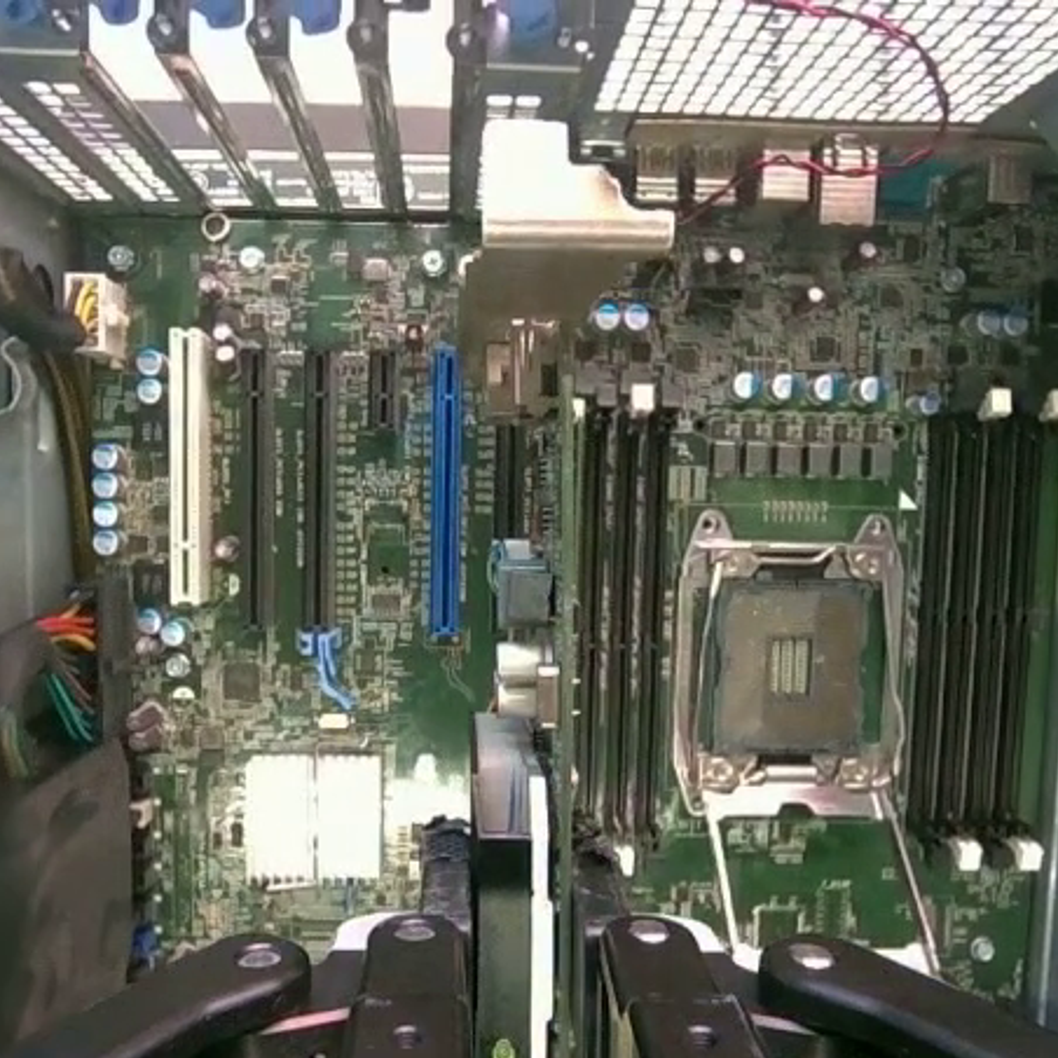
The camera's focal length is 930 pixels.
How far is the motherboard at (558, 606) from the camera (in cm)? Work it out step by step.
Physical span ~ 30.2 cm
Edges: (137, 621), (1045, 590)
Apparent span = sqrt((1045 - 137)**2 + (621 - 590)**2) = 909 px
Depth = focal length * physical span / apparent span = 930 * 30.2 / 909 = 30.9 cm
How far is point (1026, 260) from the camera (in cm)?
30.2
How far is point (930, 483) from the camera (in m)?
0.303
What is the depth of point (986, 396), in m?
0.289
